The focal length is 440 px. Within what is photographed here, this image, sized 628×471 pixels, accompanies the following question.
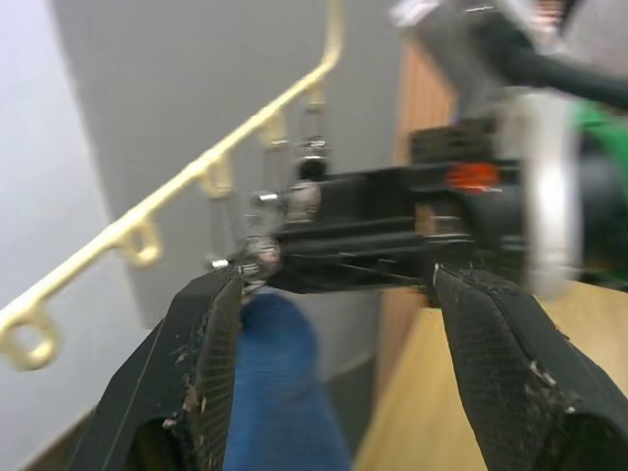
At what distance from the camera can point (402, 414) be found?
14.38 inches

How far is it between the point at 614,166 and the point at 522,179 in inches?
0.99

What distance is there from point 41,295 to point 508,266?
0.377ft

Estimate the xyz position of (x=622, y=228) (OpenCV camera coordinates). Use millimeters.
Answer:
(89, -2, 127)

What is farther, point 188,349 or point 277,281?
point 277,281

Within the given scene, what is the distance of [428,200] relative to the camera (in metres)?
0.127

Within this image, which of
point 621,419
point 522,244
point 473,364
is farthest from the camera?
point 522,244

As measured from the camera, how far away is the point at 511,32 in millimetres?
114

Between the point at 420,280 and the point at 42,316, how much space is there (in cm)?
9.7

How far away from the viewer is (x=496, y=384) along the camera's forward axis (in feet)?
0.236

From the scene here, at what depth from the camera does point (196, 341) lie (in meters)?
0.068

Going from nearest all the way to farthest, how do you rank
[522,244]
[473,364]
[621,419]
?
[621,419] → [473,364] → [522,244]

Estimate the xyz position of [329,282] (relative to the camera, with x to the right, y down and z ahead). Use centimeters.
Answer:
(0.4, 1.4, 13.5)

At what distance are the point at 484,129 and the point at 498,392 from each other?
90 mm

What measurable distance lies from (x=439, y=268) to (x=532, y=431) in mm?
45

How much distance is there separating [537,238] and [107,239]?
0.113 m

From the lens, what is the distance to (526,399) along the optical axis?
6.4cm

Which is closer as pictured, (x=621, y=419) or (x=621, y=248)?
(x=621, y=419)

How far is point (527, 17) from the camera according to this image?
113 mm

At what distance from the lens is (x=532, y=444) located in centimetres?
6.3

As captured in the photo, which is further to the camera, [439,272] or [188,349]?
[439,272]

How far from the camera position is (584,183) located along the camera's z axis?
127 millimetres

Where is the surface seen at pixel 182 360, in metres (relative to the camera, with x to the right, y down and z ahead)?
(-0.020, 0.019, 0.065)
